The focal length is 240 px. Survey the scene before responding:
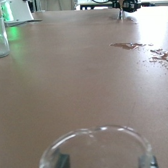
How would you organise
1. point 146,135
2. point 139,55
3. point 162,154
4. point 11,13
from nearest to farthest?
1. point 162,154
2. point 146,135
3. point 139,55
4. point 11,13

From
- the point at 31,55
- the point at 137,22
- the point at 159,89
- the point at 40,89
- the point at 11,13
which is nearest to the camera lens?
the point at 159,89

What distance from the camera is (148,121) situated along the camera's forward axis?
23.5 cm

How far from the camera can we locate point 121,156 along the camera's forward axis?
5.70 inches

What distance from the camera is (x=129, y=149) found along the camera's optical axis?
143mm

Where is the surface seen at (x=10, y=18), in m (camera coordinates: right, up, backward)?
(-0.309, 0.280, -1.066)

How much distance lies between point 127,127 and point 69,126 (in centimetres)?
5.9

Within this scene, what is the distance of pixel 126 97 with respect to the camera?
29.6cm

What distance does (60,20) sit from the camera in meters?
1.162

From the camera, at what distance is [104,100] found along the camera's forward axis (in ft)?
0.956

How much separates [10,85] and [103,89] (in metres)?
0.144

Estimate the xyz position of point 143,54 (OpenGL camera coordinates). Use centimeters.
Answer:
(12.1, 6.1, -47.7)

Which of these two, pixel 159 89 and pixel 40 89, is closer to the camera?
pixel 159 89

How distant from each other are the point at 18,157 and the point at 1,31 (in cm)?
39.6

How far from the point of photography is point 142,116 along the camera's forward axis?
24.6 cm

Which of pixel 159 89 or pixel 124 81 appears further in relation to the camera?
pixel 124 81

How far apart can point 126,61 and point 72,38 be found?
301 millimetres

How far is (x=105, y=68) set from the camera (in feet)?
1.345

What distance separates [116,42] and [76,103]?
345 millimetres

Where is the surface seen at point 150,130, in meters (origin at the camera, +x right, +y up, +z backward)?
(0.063, -0.044, -0.220)

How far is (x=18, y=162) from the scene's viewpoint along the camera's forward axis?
0.202 metres

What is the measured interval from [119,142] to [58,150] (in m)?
0.037
